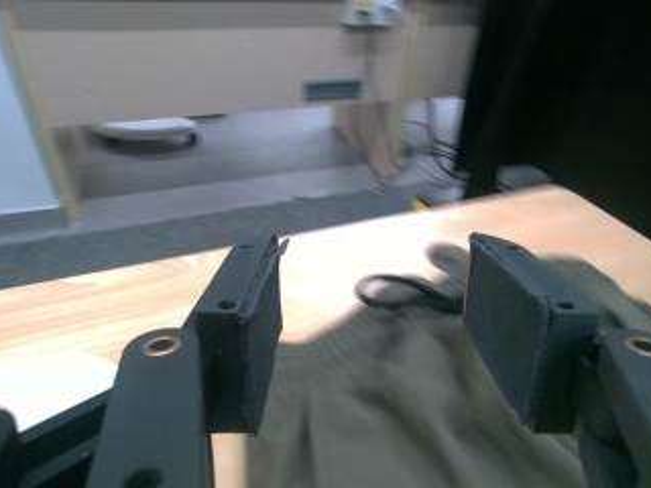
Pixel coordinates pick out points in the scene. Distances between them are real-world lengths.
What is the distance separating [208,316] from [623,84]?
4.439 ft

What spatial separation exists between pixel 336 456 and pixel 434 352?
0.111 meters

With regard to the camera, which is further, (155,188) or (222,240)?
(155,188)

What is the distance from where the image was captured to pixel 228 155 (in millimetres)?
1872

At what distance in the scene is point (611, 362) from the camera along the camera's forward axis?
63 mm

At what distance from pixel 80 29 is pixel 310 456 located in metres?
1.308

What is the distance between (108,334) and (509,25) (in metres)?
1.318

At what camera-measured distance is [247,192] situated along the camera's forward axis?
1655 millimetres

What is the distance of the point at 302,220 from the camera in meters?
1.538

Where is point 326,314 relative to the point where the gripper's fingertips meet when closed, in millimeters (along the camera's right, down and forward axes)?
(-9, 53, 269)

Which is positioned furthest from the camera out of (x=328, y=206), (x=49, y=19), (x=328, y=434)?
(x=328, y=206)

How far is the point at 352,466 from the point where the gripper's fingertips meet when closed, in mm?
189

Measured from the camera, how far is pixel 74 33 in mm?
1164

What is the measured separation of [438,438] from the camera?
0.272 m

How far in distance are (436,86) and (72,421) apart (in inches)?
68.74

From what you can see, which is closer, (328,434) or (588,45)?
(328,434)

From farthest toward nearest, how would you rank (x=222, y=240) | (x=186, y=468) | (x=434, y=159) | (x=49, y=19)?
1. (x=434, y=159)
2. (x=222, y=240)
3. (x=49, y=19)
4. (x=186, y=468)

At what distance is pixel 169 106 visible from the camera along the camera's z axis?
1372 mm

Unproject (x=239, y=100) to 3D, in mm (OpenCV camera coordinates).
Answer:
(-281, -467, 1436)

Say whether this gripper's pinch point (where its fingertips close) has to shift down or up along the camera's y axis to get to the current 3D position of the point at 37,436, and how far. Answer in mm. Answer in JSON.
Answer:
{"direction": "down", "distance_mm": 18}

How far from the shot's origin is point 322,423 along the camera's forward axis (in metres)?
0.273

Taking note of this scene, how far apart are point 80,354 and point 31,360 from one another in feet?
0.109

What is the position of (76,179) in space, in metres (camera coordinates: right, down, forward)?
(-0.889, -0.229, 1.572)

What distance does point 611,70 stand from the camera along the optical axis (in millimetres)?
1131

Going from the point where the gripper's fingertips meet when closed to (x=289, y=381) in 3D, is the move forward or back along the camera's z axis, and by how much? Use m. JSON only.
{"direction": "forward", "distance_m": 0.182}

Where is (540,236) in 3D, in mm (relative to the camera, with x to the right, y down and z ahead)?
(244, -8, 497)

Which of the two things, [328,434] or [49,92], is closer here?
[328,434]
